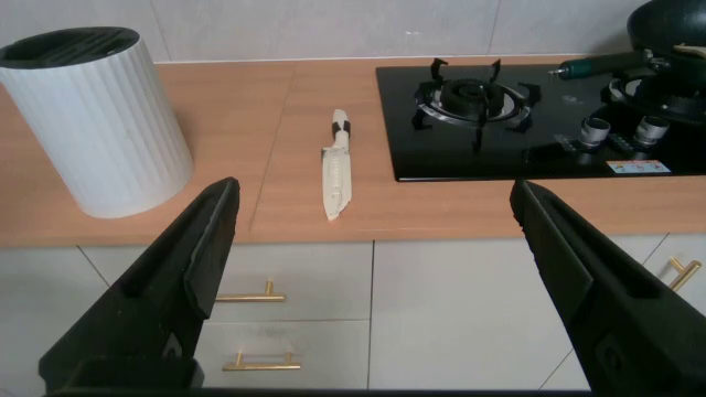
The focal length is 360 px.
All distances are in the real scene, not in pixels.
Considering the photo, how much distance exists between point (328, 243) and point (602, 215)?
0.365 meters

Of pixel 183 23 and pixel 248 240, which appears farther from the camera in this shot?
pixel 183 23

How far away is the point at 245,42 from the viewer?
878mm

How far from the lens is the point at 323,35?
0.869 metres

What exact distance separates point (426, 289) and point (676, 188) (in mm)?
385

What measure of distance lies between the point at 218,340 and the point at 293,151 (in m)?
0.389

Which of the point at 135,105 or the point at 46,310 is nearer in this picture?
the point at 135,105

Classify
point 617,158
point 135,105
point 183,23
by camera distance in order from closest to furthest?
point 135,105 → point 617,158 → point 183,23

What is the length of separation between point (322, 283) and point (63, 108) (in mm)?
384

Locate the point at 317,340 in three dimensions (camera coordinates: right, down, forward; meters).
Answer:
(-0.064, 0.273, 0.696)

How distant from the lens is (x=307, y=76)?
0.812 m

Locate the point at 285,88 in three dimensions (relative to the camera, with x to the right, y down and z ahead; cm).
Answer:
(-13.7, -23.2, 75.9)

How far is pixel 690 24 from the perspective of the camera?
0.731 metres

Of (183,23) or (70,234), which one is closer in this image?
(70,234)

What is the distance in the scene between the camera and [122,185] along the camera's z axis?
438 millimetres

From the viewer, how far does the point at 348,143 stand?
576 mm

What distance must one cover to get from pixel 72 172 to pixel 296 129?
327mm

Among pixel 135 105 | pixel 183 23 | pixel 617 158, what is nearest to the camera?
pixel 135 105

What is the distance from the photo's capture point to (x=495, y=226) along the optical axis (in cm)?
46.5

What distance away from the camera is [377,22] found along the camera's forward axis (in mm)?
849

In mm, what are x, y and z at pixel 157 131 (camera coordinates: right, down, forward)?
(-238, -83, 443)

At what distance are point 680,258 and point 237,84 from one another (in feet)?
2.725

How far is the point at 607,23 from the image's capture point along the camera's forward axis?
0.861m
